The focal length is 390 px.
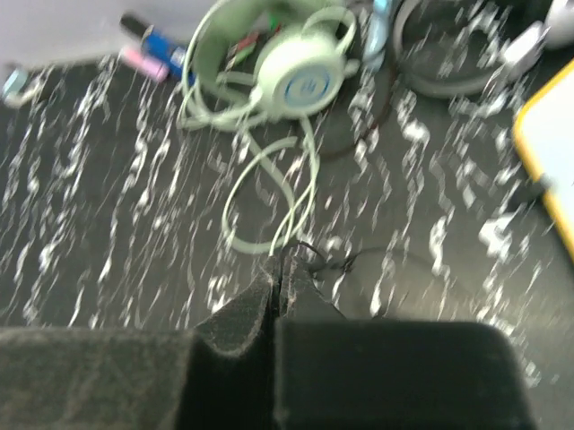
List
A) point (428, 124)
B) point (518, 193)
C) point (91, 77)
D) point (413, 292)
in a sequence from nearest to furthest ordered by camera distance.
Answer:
1. point (518, 193)
2. point (413, 292)
3. point (428, 124)
4. point (91, 77)

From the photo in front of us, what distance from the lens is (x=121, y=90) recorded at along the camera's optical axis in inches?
25.10

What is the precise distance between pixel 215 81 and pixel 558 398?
0.51 meters

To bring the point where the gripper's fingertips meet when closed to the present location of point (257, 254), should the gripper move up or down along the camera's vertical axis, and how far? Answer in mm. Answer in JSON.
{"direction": "down", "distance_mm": 27}

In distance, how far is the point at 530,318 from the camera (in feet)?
1.08

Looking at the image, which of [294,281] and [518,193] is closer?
[294,281]

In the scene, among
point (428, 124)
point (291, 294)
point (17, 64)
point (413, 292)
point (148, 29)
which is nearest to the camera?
point (291, 294)

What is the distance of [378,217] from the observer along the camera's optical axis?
40.9 centimetres

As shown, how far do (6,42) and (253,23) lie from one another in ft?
1.68

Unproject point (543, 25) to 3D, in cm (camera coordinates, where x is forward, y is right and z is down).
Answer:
(33.9, 23.1, -17.1)

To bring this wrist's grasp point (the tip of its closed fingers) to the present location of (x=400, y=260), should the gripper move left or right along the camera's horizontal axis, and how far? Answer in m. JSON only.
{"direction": "right", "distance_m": 0.116}

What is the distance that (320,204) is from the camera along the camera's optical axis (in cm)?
44.0

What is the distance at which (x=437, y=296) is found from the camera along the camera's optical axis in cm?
36.4

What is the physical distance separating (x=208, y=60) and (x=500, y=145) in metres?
0.39

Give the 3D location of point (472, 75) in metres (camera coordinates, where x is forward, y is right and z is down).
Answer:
(0.393, 0.192, -0.144)

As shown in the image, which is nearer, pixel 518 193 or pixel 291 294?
pixel 291 294

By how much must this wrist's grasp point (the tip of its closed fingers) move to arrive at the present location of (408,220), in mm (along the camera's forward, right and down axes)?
(246, 127, -13)

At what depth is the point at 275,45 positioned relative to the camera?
15.94 inches

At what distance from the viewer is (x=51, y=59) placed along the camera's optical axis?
741 mm

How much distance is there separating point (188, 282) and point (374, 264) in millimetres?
228

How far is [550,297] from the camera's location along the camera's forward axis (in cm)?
32.7

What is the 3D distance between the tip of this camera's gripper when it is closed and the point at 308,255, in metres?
0.28

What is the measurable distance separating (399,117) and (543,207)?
17.3 centimetres

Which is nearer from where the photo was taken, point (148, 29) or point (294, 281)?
point (294, 281)

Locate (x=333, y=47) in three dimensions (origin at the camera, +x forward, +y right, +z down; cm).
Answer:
(40.6, 4.9, -17.5)

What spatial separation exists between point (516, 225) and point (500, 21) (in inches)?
9.19

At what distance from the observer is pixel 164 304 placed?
485 mm
